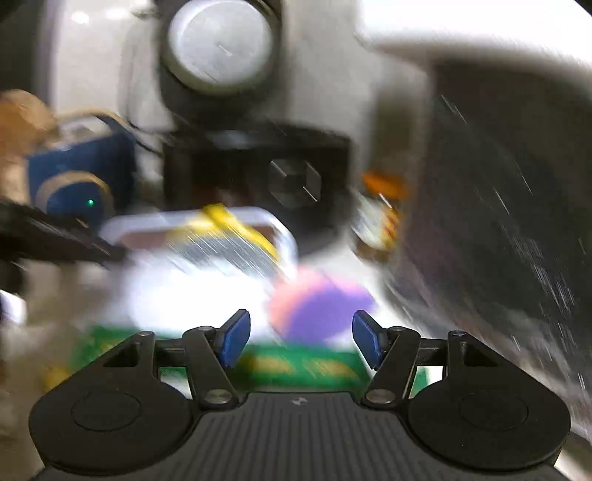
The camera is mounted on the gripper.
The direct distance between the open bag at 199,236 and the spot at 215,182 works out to 7.1 centimeters.
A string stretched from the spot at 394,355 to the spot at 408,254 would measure 19.8 centimeters.
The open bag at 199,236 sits 22.4 centimeters from the camera.
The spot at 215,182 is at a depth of 26.5 centimeters.
